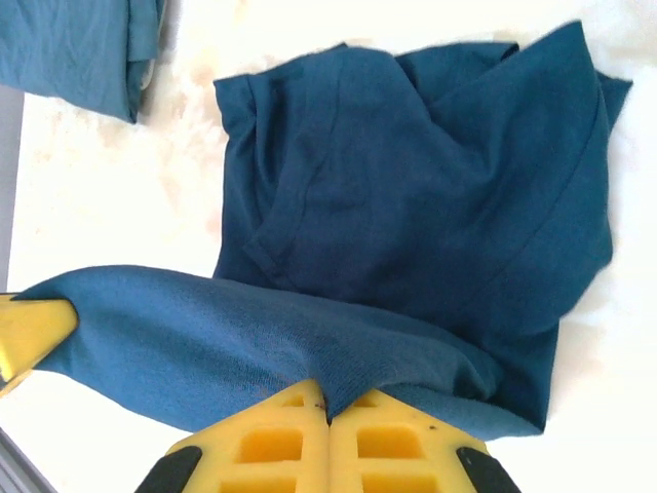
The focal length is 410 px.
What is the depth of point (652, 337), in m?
0.18
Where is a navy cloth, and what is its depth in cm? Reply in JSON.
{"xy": [425, 185], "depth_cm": 22.8}
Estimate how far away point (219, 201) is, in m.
0.34
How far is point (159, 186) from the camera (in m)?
0.38
